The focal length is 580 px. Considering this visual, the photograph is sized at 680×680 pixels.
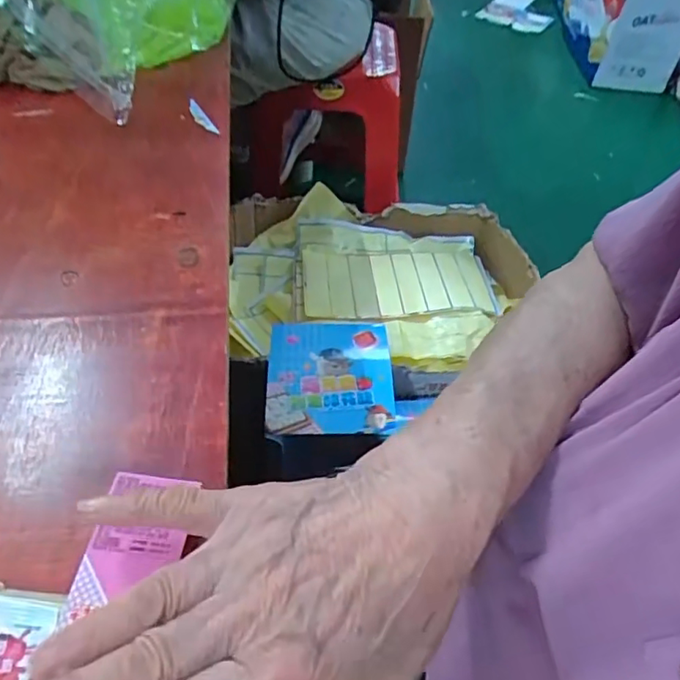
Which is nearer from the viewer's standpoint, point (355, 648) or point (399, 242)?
point (355, 648)

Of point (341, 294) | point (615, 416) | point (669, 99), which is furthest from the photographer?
point (669, 99)

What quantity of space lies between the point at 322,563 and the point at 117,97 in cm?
35.8

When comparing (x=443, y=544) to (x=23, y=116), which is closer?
(x=443, y=544)

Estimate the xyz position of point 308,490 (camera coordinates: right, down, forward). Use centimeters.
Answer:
(-1.3, 5.9, 22.7)

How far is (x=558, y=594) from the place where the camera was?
22.8 centimetres

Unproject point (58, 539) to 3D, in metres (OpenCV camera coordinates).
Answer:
(-0.120, 0.085, 0.246)

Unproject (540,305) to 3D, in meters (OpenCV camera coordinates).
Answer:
(0.103, -0.018, 0.298)

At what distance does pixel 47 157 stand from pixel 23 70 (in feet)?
0.299

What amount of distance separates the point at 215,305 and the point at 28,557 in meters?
0.159

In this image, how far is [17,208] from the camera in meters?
0.391

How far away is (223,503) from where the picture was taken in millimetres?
224

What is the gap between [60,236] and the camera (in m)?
0.372

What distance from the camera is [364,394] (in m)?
0.648

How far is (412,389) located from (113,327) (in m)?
0.559

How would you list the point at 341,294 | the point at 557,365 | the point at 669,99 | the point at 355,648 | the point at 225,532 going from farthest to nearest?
1. the point at 669,99
2. the point at 341,294
3. the point at 557,365
4. the point at 225,532
5. the point at 355,648

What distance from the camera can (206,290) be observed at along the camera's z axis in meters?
0.345

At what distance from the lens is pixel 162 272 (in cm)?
35.4

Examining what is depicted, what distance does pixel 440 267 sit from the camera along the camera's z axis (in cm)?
108.8

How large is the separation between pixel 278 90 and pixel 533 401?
0.898 m

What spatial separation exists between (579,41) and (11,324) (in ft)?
8.620

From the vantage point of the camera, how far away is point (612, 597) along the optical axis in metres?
0.217

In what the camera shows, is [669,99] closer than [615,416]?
No
